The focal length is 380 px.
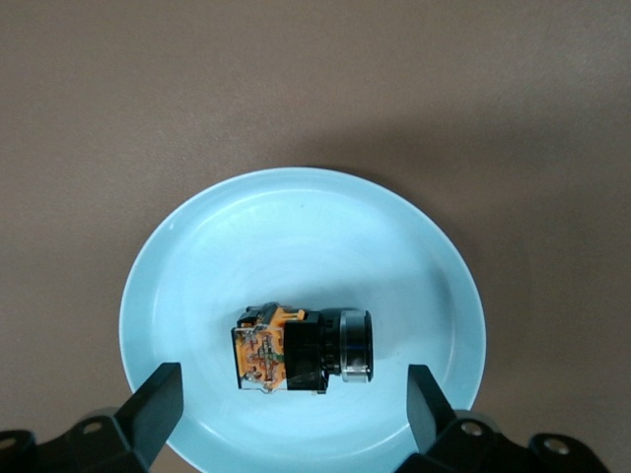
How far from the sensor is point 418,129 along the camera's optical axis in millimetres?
185

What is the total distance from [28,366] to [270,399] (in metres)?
0.149

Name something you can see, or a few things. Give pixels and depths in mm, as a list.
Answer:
- plate (297, 212): 192 mm
- switch (300, 350): 178 mm

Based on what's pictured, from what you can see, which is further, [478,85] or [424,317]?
[424,317]

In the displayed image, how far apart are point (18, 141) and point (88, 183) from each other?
0.041m

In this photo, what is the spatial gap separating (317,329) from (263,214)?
63 millimetres

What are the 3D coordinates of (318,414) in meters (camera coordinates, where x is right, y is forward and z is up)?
(0.000, 0.218, -0.100)

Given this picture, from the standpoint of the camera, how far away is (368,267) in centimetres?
19.7

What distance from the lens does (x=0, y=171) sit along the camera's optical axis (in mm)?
202

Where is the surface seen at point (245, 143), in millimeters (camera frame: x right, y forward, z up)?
(-36, 191, 49)

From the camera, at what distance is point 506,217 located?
7.55 inches

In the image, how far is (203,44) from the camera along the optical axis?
182 millimetres

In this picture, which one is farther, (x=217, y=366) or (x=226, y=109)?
(x=217, y=366)

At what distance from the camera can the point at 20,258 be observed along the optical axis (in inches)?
8.38

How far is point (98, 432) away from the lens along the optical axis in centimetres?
10.3

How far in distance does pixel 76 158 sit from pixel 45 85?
0.123 ft

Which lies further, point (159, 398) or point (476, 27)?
point (476, 27)

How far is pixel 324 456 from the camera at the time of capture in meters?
0.222
